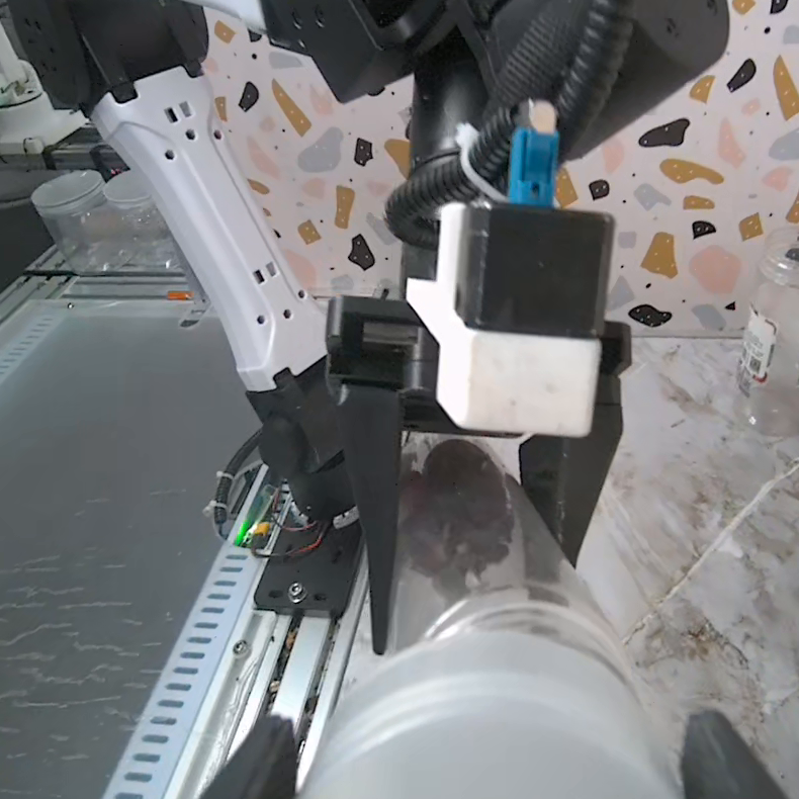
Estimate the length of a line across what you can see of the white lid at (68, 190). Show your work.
True size ≈ 9.1 cm
Edge pixels: (31, 199), (102, 183)
Size in pixels = sqrt((102 - 31)^2 + (199 - 183)^2) = 73 px
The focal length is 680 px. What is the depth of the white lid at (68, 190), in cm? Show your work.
Distance from the camera = focal length * true size / size in pixels = 680 * 9.1 / 73 = 84.8 cm
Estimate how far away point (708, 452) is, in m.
0.600
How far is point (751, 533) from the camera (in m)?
0.533
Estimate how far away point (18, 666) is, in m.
0.485
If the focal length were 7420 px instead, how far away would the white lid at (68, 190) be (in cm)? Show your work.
Distance from the camera = focal length * true size / size in pixels = 7420 * 9.1 / 73 = 925.0 cm
